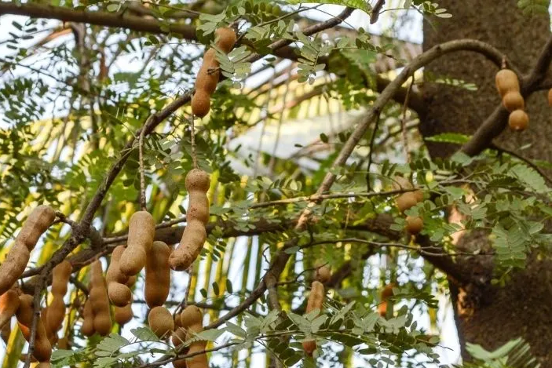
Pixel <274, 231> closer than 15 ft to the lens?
Yes.

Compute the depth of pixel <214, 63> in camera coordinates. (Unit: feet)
About 6 ft.

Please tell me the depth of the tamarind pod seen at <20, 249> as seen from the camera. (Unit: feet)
About 6 ft.

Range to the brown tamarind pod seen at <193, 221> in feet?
About 5 ft.

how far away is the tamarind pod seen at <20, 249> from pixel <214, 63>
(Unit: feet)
About 1 ft.

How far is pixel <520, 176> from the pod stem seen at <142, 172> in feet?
About 2 ft.

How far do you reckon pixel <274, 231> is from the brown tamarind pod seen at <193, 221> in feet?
About 2 ft.

